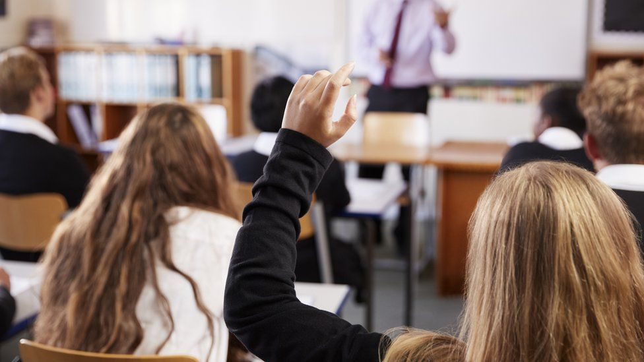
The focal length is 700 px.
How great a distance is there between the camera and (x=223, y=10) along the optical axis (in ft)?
18.9

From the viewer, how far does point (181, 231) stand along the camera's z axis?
1510 millimetres

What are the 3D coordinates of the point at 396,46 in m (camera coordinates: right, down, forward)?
(0.53, -0.96, 4.98)

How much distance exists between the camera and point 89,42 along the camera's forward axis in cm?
599

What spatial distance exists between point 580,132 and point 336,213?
3.42 ft

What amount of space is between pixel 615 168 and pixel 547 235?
1087 millimetres

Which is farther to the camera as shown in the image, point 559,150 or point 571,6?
point 571,6

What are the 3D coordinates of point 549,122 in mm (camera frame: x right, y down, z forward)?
(915, -233, 2793)

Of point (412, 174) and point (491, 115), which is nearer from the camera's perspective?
point (412, 174)

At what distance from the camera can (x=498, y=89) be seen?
213 inches

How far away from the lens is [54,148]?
2910 millimetres

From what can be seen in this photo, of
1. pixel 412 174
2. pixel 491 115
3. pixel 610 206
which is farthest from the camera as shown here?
pixel 491 115

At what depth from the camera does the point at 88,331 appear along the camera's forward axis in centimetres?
142

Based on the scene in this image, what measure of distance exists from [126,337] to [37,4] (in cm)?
523

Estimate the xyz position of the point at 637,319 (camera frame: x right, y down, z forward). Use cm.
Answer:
(33, 14, 72)

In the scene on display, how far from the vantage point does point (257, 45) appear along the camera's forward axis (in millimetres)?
5688

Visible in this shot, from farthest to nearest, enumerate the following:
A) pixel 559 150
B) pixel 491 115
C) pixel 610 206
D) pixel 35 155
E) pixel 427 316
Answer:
pixel 491 115, pixel 427 316, pixel 35 155, pixel 559 150, pixel 610 206

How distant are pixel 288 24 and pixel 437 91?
4.35 ft

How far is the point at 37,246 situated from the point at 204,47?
3.27 metres

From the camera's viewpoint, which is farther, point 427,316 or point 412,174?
point 412,174

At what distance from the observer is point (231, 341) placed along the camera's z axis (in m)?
1.84

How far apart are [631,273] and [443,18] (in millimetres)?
4112

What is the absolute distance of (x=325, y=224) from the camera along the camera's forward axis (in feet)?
9.26
